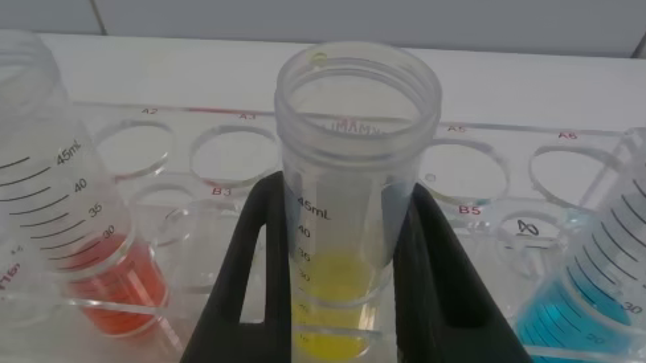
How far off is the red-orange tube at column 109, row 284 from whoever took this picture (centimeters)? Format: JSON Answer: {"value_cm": 12.1}
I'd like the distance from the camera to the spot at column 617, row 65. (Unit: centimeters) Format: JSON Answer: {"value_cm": 31.2}
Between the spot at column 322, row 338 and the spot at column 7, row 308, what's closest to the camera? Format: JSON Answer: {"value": "spot at column 322, row 338"}
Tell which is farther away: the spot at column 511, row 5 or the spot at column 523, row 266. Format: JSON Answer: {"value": "spot at column 511, row 5"}
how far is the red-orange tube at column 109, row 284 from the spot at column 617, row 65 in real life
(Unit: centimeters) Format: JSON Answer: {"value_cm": 34.7}
